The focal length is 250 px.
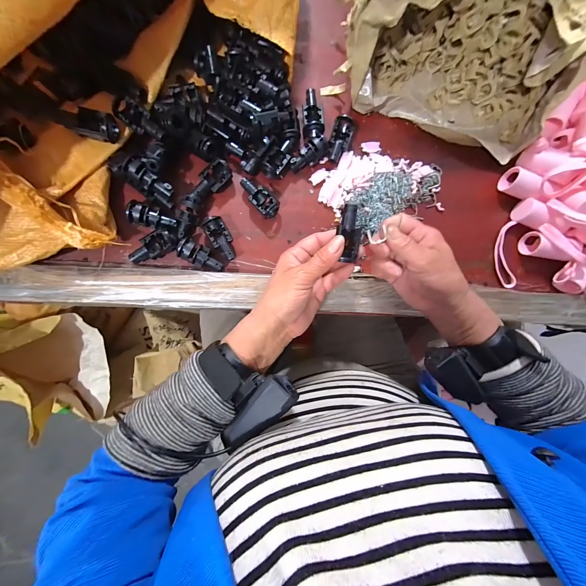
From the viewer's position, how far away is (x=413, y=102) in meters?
0.319

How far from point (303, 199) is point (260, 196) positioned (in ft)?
0.183

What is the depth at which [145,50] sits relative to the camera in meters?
0.268

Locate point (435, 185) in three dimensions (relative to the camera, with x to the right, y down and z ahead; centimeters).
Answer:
(19.3, -14.5, 33.4)

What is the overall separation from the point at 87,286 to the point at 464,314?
40.7 cm

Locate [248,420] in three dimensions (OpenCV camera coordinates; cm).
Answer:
(-4.0, 11.4, 22.2)

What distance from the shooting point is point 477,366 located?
259 mm

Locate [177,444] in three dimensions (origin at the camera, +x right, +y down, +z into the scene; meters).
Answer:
(-0.097, 0.127, 0.207)

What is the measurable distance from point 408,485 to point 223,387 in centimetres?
14.3

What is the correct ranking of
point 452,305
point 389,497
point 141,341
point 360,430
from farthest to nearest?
point 141,341
point 452,305
point 360,430
point 389,497

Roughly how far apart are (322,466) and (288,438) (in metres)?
0.035

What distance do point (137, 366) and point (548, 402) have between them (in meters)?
0.815

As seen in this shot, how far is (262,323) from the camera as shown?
224 mm

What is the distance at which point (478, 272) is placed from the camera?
346 mm

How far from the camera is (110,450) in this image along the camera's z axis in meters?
0.198

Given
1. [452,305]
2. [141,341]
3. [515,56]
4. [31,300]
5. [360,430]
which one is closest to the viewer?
[360,430]

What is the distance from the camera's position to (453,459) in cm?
15.7

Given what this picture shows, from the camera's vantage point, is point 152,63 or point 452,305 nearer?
point 452,305

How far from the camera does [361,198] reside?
321 mm

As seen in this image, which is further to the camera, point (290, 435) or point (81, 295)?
point (81, 295)

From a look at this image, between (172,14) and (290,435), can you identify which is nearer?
(290,435)

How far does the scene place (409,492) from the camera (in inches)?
5.69

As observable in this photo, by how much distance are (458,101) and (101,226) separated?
472 millimetres
